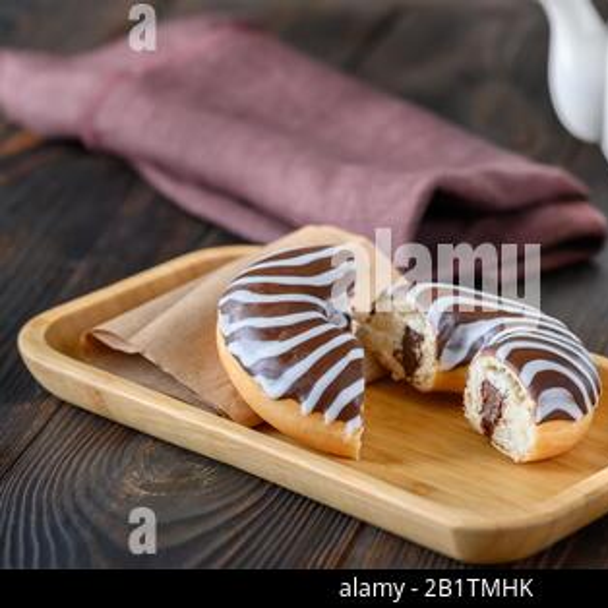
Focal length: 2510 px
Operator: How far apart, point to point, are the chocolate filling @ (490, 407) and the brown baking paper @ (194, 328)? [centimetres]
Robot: About 12.5 cm, straight-line.
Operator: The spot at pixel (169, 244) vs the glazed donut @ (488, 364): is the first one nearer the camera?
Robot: no
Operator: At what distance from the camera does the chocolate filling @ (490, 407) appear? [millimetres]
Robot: Somewhere near 912 mm.
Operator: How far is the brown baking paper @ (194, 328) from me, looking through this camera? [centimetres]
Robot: Its depth is about 95.9 cm.
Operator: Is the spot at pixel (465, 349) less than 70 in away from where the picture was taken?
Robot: yes
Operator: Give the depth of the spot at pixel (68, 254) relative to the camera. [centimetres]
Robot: The depth is 112.0 cm.
